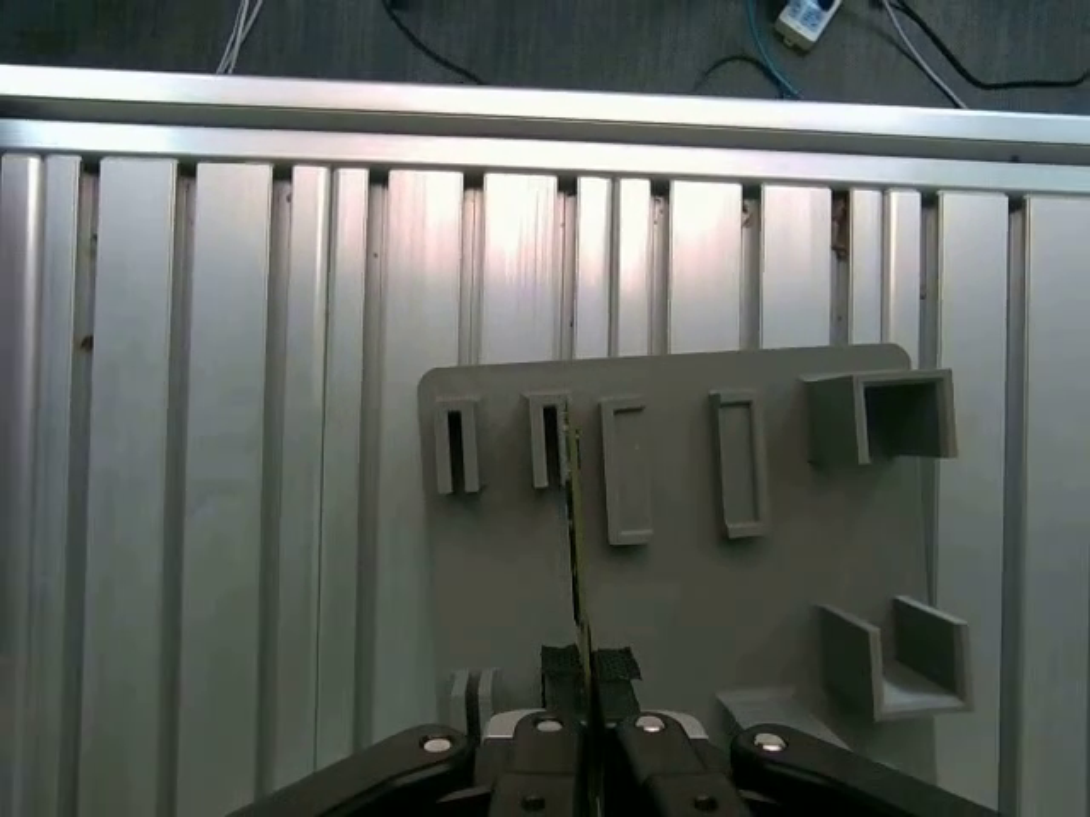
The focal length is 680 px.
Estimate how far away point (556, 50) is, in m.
1.12
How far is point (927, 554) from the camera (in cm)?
28.9
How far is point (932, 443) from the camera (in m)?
0.25
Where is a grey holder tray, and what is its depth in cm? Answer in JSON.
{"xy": [728, 535], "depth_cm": 26.8}
